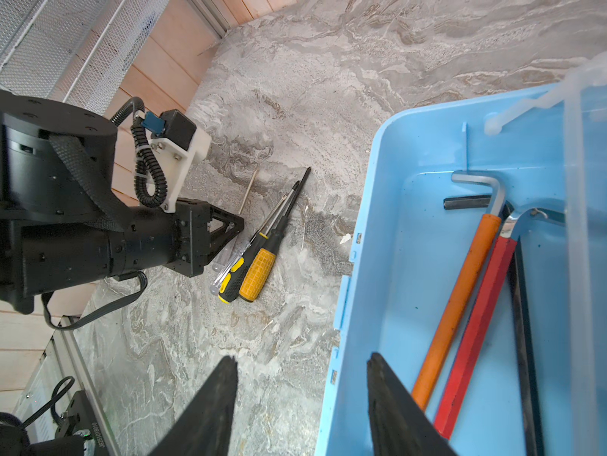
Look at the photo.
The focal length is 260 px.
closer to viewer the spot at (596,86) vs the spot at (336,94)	The spot at (596,86).
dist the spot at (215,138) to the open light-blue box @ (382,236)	14.7 in.
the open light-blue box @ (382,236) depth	7.9 in.
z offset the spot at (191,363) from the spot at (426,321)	4.3 in.
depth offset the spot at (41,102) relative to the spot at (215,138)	-11.5 in.
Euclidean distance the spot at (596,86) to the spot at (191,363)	15.3 in.
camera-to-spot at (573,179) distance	4.1 in.
